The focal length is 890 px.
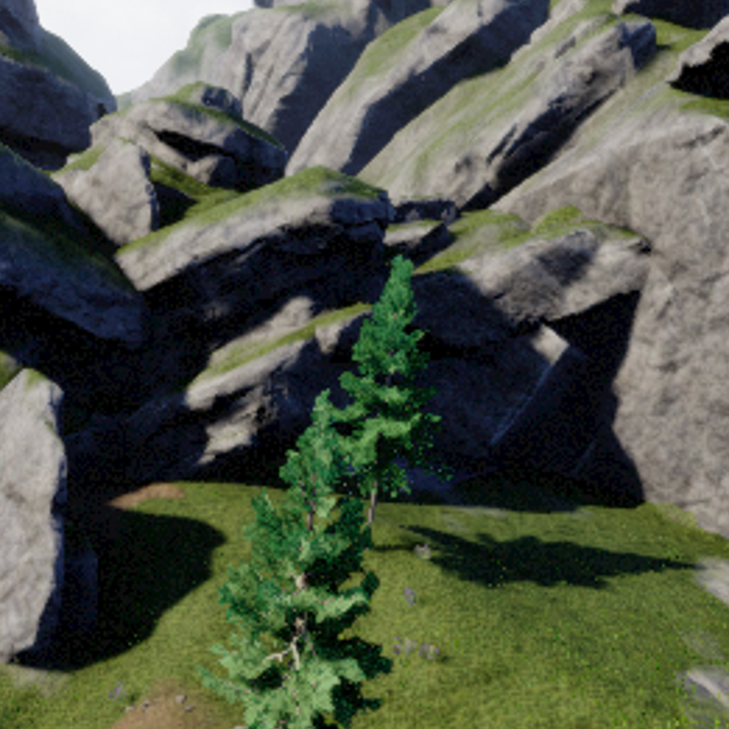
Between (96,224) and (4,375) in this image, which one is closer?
(4,375)

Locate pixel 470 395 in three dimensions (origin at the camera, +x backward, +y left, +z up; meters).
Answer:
(-44.51, -4.86, -1.17)

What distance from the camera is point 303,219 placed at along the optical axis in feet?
119

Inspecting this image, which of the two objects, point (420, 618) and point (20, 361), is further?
point (20, 361)

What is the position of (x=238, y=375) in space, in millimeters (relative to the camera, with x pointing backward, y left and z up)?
(-36989, 5339, -283)

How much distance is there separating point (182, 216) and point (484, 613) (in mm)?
21596

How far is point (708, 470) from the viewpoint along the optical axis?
4175cm

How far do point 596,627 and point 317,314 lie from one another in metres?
15.5

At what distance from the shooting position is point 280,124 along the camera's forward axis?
74.9m

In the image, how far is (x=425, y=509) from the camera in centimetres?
3951

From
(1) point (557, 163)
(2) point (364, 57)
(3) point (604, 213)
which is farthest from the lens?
(2) point (364, 57)

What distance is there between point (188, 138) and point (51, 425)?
19447 millimetres

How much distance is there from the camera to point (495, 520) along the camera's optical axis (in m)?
39.4

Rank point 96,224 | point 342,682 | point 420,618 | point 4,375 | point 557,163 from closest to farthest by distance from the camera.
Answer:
point 342,682, point 420,618, point 4,375, point 96,224, point 557,163

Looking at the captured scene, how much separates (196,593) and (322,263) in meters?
14.0

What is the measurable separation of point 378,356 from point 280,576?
13.8m

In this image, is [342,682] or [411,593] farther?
[411,593]

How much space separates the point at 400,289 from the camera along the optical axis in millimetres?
32127

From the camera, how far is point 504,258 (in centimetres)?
4311

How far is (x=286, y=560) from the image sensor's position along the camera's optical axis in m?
21.3

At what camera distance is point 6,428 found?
31.2m

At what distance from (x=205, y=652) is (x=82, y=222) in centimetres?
2010

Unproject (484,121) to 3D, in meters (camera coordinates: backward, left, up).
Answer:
(-54.21, -7.17, 15.10)
